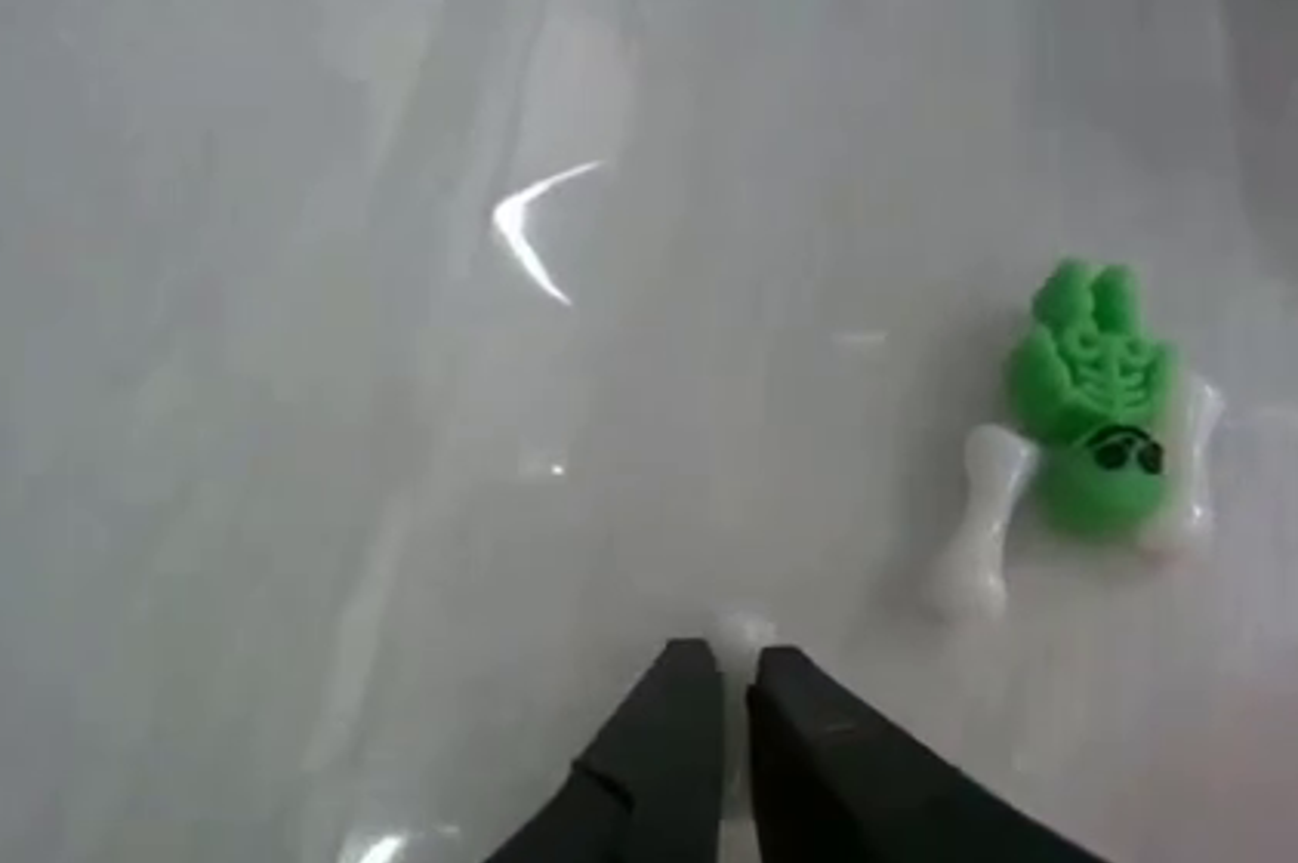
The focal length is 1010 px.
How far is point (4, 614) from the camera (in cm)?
10.8
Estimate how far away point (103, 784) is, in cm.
10.3
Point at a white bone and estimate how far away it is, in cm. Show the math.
Pixel: (969, 587)
Opposite edges: (962, 614), (1003, 428)
Size in pixels = √((1003 − 962)² + (614 − 428)²) = 190 px
Real size ≈ 2.4 cm
Distance = focal length × real size ÷ size in pixels = 1010 × 2.4 ÷ 190 = 12.8 cm
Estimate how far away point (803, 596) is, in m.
0.12
